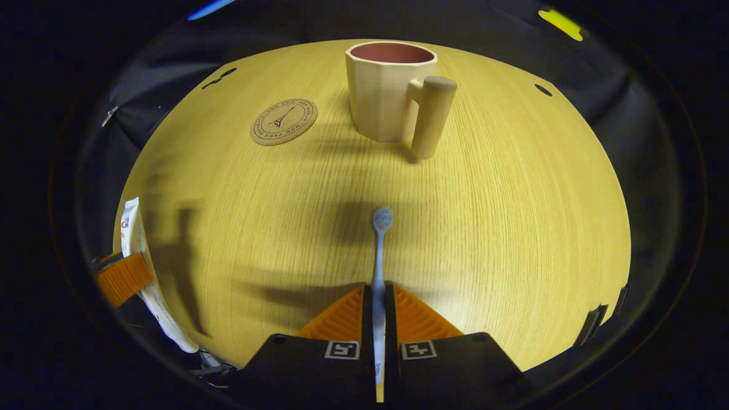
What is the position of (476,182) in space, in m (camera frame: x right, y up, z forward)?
(0.109, 0.025, 0.174)

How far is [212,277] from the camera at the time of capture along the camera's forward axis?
15.2 cm

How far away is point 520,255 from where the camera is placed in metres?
0.142

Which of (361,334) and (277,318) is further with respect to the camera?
(277,318)

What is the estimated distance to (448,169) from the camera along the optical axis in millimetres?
181

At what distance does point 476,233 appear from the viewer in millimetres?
155

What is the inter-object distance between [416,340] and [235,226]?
0.617 feet

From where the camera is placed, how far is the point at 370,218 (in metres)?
0.167

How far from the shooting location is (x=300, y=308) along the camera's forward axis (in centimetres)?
14.1

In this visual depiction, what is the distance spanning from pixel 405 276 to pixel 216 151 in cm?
28.7

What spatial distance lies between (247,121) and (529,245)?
38.7cm

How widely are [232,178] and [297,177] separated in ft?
0.287

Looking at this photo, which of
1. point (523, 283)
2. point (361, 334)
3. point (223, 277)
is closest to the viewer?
point (361, 334)

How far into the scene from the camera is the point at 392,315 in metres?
0.099

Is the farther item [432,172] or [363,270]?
[432,172]

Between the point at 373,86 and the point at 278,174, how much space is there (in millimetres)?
131

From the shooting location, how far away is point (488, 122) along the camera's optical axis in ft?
0.675

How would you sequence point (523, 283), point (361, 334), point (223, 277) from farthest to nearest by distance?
point (223, 277)
point (523, 283)
point (361, 334)

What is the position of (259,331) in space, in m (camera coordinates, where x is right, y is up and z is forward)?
(-0.099, -0.132, 0.132)

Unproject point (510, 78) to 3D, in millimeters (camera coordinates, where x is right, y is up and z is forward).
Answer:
(314, 317, 268)

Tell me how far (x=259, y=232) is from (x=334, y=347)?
0.459 ft

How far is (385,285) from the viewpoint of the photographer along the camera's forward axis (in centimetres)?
14.4

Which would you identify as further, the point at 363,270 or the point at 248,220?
the point at 248,220
